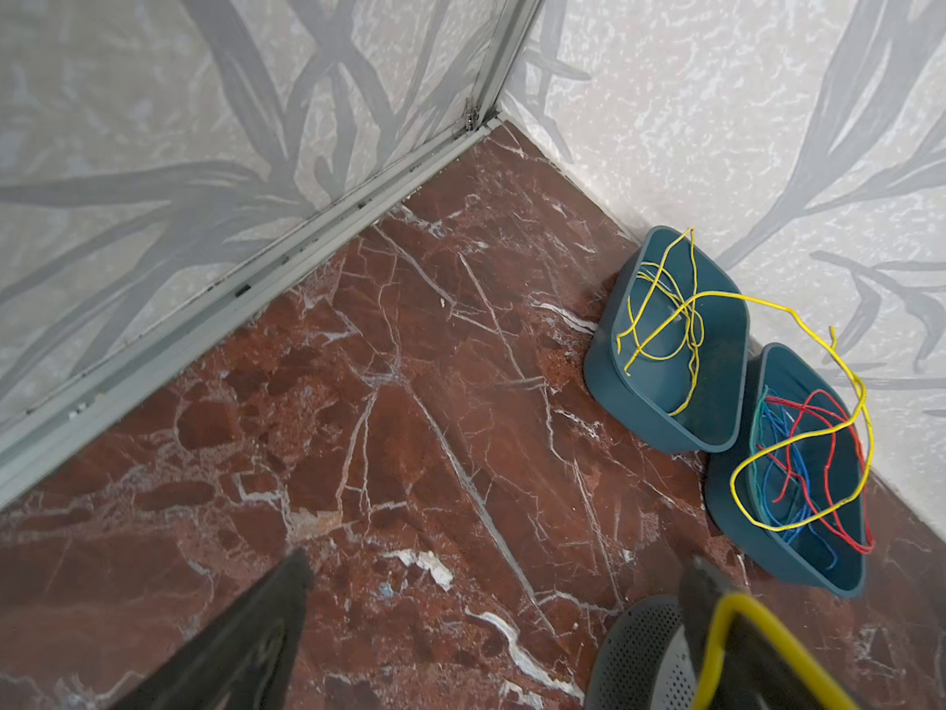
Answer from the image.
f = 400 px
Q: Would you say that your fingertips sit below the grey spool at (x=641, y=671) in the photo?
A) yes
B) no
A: B
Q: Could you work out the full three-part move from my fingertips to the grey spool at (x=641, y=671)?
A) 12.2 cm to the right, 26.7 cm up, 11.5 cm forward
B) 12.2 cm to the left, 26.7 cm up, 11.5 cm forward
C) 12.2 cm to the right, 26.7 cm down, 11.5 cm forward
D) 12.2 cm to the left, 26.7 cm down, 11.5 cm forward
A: C
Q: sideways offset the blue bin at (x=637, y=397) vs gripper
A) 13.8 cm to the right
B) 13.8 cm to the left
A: A
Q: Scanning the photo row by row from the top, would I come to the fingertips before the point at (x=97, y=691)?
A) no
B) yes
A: B
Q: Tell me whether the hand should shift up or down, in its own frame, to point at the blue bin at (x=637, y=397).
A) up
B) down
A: B
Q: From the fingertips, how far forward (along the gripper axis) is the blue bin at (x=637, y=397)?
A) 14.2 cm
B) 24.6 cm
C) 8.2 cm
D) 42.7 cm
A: B
